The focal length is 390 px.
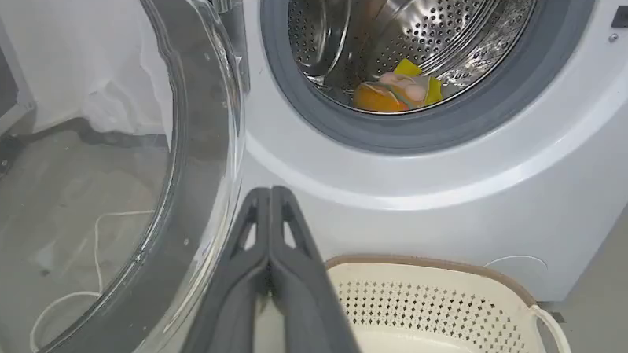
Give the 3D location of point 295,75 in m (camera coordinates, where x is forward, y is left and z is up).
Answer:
(0.447, 0.023, 0.117)

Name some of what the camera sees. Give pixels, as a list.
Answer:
- door [10, 160]

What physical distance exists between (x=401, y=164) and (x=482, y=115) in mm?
114

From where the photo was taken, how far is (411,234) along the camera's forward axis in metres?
0.573

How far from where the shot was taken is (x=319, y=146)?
0.507m

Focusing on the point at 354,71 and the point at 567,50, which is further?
the point at 354,71

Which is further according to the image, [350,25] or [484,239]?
[350,25]

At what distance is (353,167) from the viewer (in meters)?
0.525

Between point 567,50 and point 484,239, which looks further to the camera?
point 484,239

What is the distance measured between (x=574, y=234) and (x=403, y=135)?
0.300 meters

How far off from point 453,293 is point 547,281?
0.162m

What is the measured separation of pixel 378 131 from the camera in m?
0.504

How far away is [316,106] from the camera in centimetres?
47.1

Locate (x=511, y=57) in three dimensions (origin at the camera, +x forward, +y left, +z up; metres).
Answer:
(0.491, -0.241, 0.146)

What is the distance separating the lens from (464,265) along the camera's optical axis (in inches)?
22.49

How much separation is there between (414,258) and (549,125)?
247 mm

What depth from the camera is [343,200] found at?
0.540 meters

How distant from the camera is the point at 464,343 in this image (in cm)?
62.9
